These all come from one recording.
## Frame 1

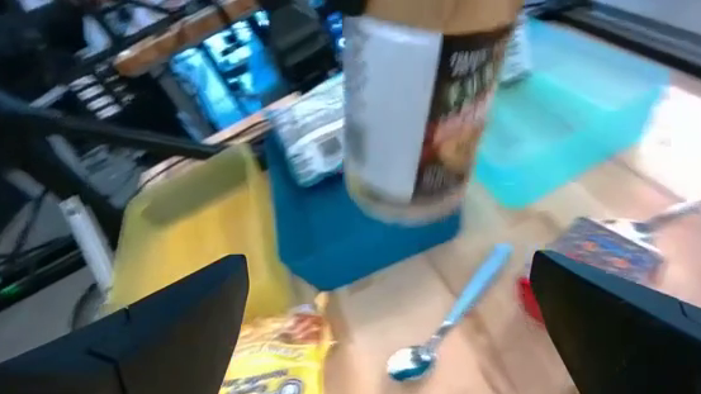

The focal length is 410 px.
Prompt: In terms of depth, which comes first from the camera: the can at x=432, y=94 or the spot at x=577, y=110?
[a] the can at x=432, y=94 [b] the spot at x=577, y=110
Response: a

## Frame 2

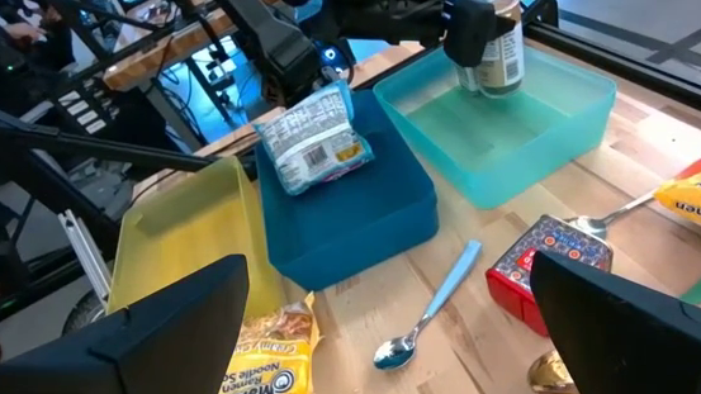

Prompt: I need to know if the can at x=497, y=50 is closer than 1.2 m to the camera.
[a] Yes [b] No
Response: a

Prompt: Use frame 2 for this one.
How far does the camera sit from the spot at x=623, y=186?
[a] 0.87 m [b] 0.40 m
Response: b

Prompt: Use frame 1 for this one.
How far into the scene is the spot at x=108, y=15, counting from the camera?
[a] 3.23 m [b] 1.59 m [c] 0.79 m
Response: b

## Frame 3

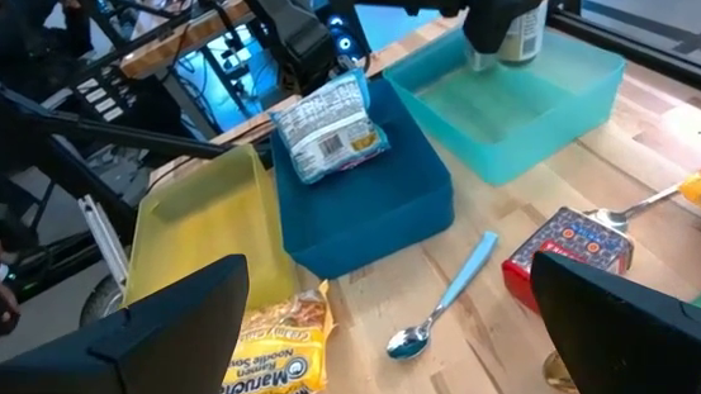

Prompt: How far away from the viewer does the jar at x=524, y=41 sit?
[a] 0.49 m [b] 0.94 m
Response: a

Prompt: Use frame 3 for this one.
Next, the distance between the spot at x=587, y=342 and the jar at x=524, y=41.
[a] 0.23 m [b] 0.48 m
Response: b

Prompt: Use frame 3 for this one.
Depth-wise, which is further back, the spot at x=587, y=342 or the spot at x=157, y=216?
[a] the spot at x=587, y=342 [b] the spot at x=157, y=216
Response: b

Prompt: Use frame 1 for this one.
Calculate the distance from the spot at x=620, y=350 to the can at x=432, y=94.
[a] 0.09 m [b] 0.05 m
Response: a

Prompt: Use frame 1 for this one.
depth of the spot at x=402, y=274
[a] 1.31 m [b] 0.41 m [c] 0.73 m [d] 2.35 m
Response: b

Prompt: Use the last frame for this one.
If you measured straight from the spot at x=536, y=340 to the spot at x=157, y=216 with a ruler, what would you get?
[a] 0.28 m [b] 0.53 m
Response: b

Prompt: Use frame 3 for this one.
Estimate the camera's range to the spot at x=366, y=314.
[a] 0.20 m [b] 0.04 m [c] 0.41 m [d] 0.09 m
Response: c

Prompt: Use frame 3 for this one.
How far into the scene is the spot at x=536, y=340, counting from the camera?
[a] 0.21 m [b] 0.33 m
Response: b

